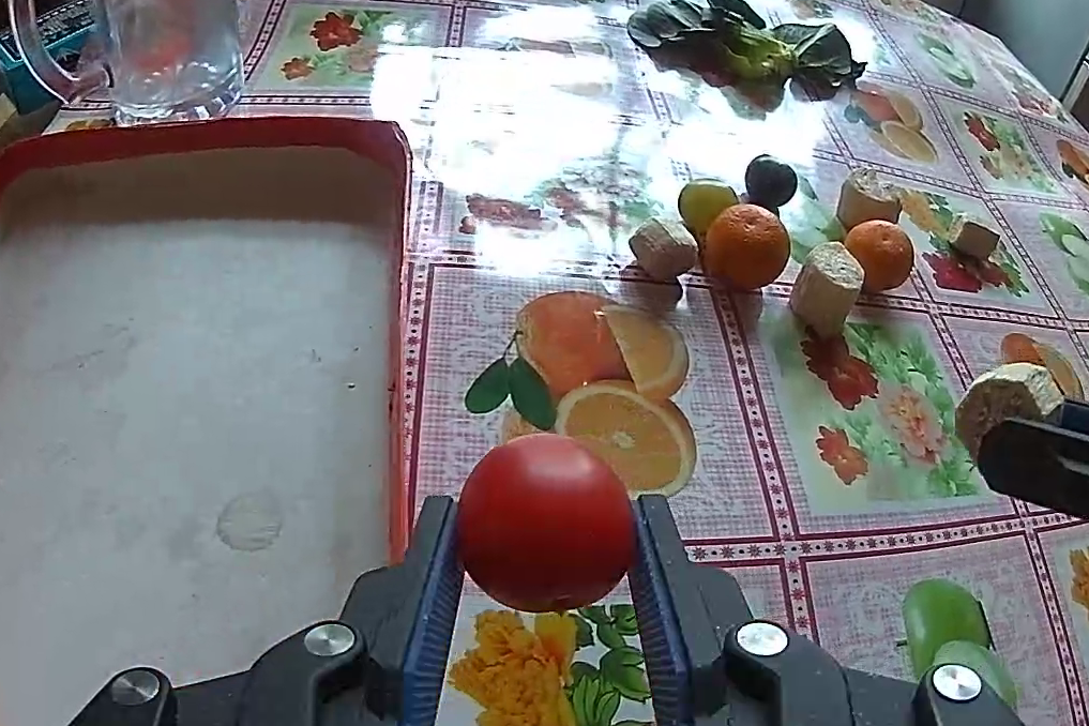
<question>In a depth map coloured red for near and blue for far, would the red tomato near (542, 513) be redder than the yellow-green fruit near (702, 199)?</question>
<answer>yes</answer>
<question>Assuming the red tomato near (542, 513) and the yellow-green fruit near (702, 199) were identical in real size, which would cover fewer pixels, the yellow-green fruit near (702, 199) or the red tomato near (542, 513)?</question>
<answer>the yellow-green fruit</answer>
<question>If fog creeps into the image from the bottom edge, which of the red tomato near (542, 513) or the yellow-green fruit near (702, 199) is swallowed first?</question>
<answer>the red tomato</answer>
<question>One statement says the red-rimmed white tray near (120, 441) is right of the image centre; another says it is left. Which should be accepted, the second or the first?</question>
<answer>the second</answer>
